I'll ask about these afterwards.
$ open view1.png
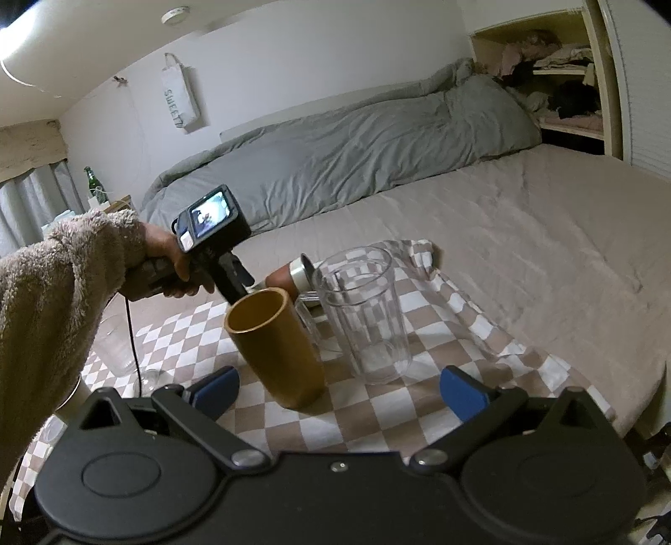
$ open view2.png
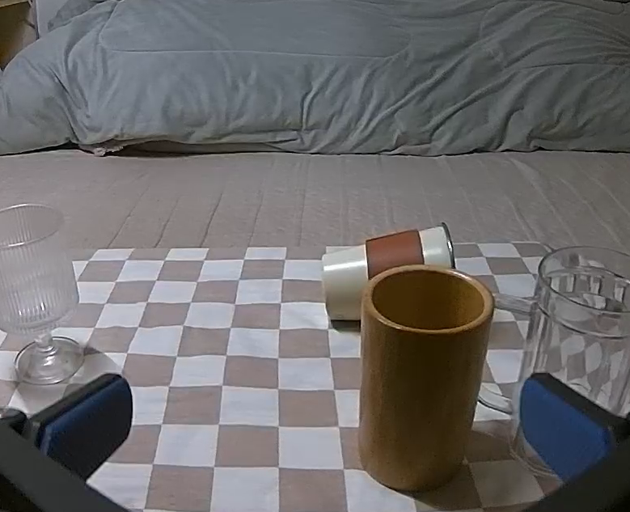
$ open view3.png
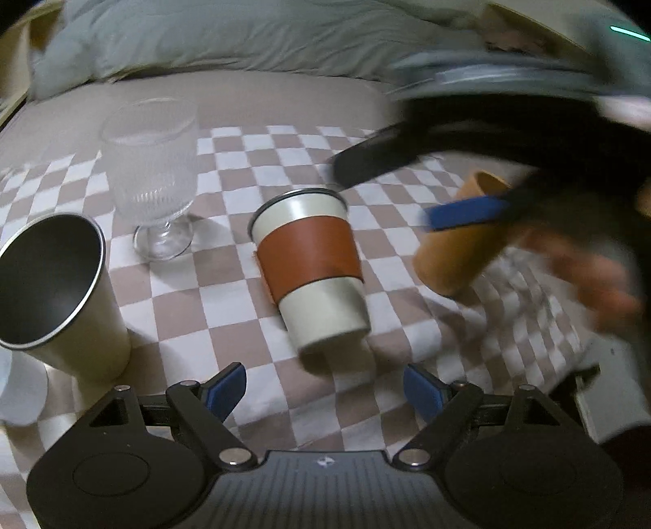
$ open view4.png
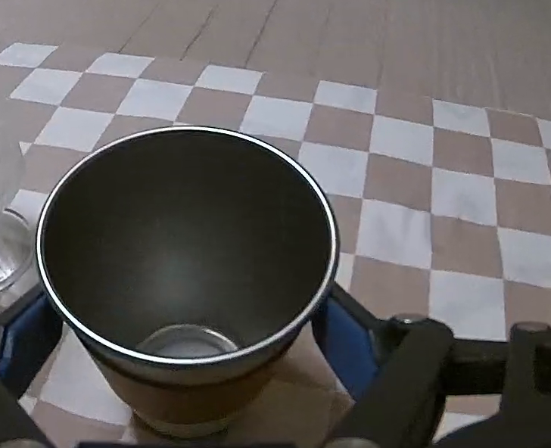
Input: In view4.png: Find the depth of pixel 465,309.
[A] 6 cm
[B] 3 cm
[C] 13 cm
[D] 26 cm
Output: D
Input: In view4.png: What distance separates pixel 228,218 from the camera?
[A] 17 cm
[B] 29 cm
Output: A
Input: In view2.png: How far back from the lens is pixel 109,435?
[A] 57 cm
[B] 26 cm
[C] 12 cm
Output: C
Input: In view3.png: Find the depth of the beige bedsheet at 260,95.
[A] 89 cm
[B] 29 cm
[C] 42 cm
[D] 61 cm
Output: D
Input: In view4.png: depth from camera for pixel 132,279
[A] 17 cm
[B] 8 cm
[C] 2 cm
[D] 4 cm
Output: A
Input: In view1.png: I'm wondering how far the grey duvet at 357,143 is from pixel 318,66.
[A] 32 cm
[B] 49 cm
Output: B
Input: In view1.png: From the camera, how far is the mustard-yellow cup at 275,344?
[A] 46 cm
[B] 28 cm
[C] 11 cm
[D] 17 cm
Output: B
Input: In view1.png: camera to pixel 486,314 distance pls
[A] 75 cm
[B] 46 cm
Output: B
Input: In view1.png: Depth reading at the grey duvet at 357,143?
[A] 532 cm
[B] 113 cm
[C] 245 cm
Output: B
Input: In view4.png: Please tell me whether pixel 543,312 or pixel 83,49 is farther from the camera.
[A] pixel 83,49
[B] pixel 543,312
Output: A
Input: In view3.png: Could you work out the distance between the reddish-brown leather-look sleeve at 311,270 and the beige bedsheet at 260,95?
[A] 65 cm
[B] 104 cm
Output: A
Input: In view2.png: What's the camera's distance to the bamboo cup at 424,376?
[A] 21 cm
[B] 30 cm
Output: B
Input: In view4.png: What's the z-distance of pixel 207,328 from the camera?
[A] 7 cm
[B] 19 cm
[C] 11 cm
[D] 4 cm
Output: B
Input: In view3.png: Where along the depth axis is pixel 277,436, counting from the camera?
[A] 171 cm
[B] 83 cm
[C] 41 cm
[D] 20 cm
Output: D
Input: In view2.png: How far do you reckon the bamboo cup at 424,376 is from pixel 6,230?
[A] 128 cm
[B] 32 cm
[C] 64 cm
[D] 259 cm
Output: B
